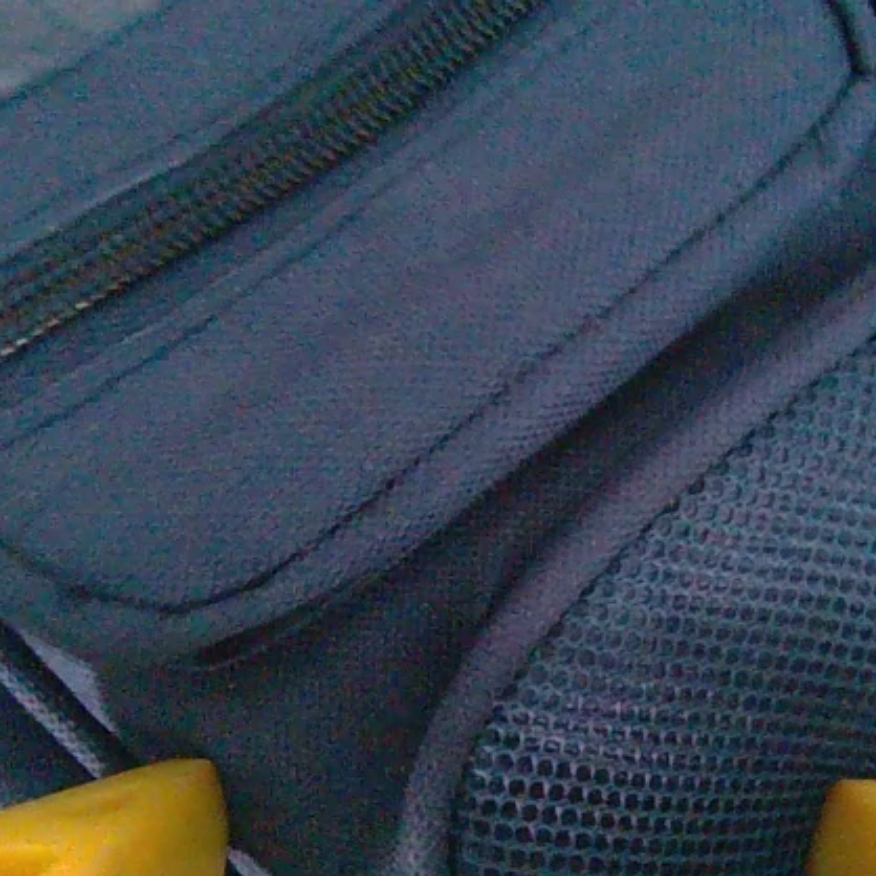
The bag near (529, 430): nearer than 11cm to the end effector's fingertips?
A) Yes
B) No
A
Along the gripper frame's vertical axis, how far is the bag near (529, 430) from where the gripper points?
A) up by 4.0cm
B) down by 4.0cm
A
